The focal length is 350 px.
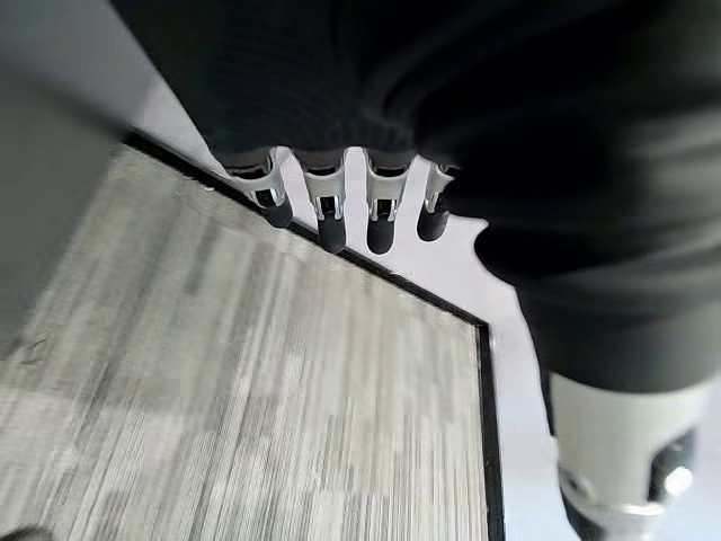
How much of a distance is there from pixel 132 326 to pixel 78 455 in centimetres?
18.5

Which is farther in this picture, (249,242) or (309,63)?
(249,242)

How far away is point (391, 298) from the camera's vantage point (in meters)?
1.051

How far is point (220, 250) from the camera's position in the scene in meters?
0.701

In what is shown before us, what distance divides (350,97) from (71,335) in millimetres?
597

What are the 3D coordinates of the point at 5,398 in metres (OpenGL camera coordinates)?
(-0.442, -0.129, -0.425)

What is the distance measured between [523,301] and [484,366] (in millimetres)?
1122

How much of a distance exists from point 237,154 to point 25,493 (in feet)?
1.800

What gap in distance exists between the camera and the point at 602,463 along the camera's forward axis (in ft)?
0.249

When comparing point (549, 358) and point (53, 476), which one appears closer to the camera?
point (549, 358)

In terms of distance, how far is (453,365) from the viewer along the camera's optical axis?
3.804ft

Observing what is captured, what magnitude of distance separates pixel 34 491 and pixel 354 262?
72.4 cm

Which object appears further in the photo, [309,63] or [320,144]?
[320,144]

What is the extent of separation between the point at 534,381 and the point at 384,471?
1.648ft

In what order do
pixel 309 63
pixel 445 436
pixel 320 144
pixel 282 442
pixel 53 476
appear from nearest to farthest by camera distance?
pixel 309 63 < pixel 320 144 < pixel 53 476 < pixel 282 442 < pixel 445 436

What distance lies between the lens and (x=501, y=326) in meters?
1.129

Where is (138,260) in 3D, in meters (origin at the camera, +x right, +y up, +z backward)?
(-0.382, 0.052, -0.587)

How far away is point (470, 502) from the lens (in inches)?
38.59

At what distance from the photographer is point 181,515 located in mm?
508

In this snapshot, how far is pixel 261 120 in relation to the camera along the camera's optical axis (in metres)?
0.081

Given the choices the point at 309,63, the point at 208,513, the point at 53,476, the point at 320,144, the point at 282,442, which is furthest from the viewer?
the point at 282,442

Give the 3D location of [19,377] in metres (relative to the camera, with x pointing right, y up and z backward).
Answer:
(-0.438, -0.106, -0.440)

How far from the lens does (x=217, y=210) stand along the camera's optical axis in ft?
2.396
